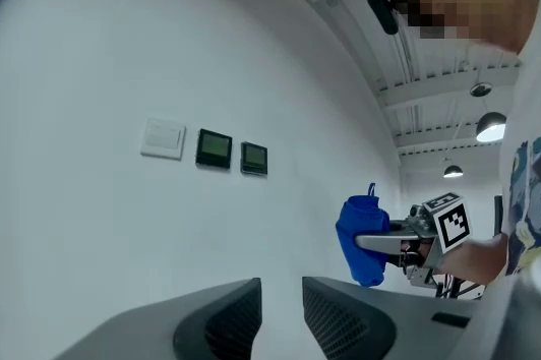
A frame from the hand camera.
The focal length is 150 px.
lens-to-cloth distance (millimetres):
222
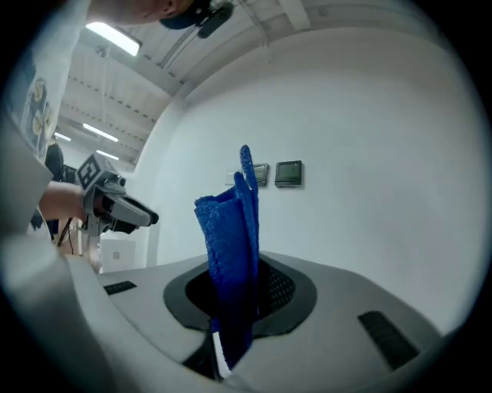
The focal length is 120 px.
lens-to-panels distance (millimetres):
360
